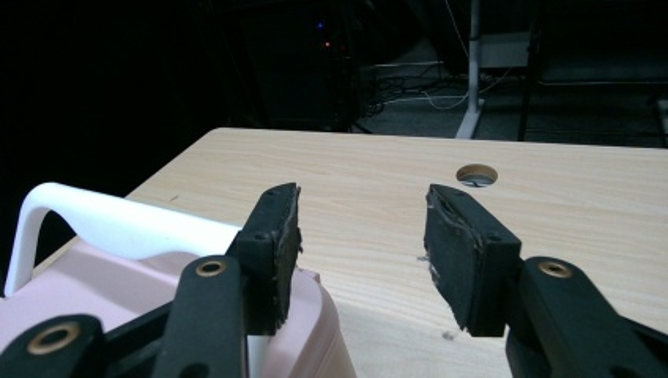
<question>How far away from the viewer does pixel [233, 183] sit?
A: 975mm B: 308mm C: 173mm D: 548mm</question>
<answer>D</answer>
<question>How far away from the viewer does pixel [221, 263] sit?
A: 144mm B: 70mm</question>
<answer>B</answer>
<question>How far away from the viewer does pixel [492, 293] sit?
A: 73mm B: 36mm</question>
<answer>A</answer>
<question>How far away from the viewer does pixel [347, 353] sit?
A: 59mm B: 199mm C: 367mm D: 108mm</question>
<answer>B</answer>
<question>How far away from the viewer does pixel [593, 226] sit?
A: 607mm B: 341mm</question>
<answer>B</answer>
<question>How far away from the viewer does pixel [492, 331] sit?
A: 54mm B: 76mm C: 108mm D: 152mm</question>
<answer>B</answer>
